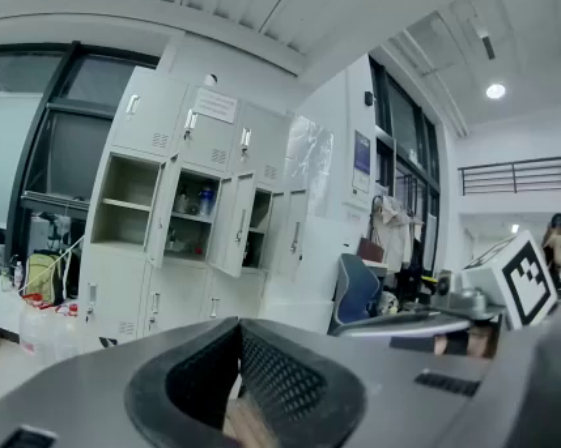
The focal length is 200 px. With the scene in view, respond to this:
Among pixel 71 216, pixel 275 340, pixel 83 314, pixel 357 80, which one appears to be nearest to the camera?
pixel 275 340

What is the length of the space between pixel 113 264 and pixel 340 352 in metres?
0.942

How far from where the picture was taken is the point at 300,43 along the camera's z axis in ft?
5.113

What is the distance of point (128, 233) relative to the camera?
98.3cm

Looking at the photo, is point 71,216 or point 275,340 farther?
point 71,216

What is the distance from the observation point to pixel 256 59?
5.004ft

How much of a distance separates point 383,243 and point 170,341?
8.958 ft

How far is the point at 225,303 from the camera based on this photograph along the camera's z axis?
937mm

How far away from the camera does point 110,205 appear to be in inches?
32.60

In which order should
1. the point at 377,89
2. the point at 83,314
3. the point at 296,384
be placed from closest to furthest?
the point at 296,384 → the point at 83,314 → the point at 377,89

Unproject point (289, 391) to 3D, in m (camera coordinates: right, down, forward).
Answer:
(0.007, 0.067, 0.066)

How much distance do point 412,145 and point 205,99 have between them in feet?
14.828

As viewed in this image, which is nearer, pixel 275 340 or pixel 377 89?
pixel 275 340

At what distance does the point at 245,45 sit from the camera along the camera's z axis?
4.541 feet

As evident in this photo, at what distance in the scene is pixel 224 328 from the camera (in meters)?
0.095

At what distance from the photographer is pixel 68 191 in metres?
1.027

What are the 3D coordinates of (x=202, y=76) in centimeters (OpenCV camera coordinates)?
(-56.8, -118.8, 125.5)

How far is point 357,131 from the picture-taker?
225.4 cm

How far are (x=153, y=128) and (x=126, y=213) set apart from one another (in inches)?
23.18

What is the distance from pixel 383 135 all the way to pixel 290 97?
215.0 cm

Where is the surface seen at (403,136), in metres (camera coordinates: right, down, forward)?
(2.540, -1.719, 3.648)

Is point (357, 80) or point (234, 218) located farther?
point (357, 80)

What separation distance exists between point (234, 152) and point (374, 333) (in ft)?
3.197
